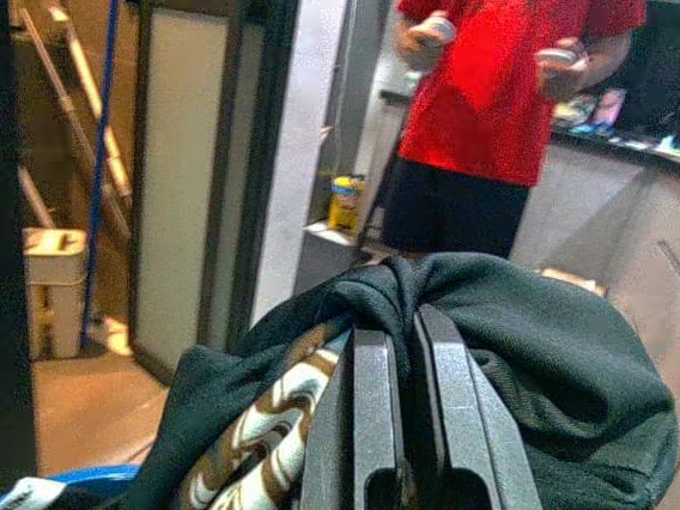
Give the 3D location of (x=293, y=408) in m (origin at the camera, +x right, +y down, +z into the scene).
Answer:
(-0.010, 0.033, 0.103)

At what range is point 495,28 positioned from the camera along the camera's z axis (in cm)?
96.7

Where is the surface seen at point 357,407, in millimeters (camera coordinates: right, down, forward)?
(3, 24, 76)

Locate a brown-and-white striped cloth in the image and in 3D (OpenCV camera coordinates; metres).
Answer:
[262, 443], at (-0.017, 0.040, 0.104)

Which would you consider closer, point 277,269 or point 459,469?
point 459,469

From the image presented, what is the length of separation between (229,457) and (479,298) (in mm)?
70

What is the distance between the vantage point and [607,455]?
10.5 centimetres

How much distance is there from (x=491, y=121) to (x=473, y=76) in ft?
0.33

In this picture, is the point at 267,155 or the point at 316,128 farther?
the point at 316,128

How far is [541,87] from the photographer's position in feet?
3.16

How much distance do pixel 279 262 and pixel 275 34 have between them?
0.60m

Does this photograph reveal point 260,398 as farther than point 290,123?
No

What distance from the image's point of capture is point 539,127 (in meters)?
1.01

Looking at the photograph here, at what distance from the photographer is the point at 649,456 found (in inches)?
4.06

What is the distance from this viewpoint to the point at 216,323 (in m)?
1.23

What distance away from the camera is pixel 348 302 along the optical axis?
0.346 feet

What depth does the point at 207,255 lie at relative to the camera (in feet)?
3.61

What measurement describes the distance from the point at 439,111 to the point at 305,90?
336mm
